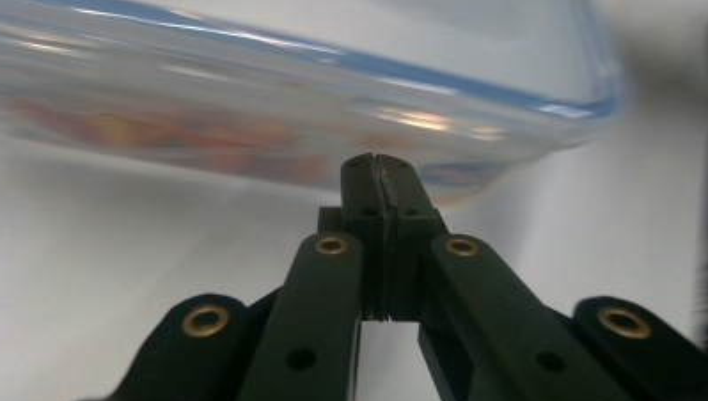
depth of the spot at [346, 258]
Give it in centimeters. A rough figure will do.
Estimated at 8 centimeters.
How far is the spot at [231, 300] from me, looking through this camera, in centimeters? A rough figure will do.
7 centimeters.
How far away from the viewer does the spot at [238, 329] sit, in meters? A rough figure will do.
I'd say 0.06 meters.
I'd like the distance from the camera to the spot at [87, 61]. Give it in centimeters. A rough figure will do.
About 14 centimeters from the camera.
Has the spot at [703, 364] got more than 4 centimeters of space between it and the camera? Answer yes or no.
yes
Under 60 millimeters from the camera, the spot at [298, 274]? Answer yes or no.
no
